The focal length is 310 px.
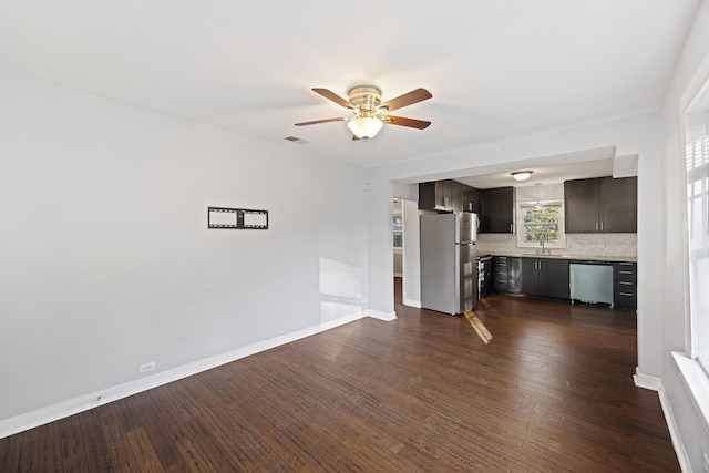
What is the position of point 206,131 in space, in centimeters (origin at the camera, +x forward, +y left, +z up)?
(324, 154, 110)

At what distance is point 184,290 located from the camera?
3.10 meters

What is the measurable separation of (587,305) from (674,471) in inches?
184

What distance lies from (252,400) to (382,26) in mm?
2928

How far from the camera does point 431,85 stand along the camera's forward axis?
238cm

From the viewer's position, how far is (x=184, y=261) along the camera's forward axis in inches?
122

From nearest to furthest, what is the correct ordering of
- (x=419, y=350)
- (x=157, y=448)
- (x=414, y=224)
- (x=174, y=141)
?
(x=157, y=448), (x=174, y=141), (x=419, y=350), (x=414, y=224)

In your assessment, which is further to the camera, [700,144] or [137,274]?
[137,274]

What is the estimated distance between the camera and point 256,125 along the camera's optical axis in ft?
10.7

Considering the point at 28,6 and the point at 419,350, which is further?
the point at 419,350

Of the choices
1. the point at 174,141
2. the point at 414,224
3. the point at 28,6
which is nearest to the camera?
the point at 28,6

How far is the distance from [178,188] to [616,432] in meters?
4.11

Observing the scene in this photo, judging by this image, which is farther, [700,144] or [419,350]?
[419,350]

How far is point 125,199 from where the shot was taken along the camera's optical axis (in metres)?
2.72

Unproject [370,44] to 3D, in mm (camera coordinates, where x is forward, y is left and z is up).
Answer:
(1866, -97, 1152)

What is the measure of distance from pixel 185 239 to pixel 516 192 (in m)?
6.81

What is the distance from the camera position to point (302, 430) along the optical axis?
2.27m

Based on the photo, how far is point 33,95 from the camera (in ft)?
7.54

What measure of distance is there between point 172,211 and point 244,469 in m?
2.28

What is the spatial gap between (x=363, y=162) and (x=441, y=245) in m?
1.97

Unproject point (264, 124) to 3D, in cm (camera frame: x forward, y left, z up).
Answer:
(323, 94, 117)

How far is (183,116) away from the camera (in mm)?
3041

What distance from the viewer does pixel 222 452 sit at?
204 centimetres
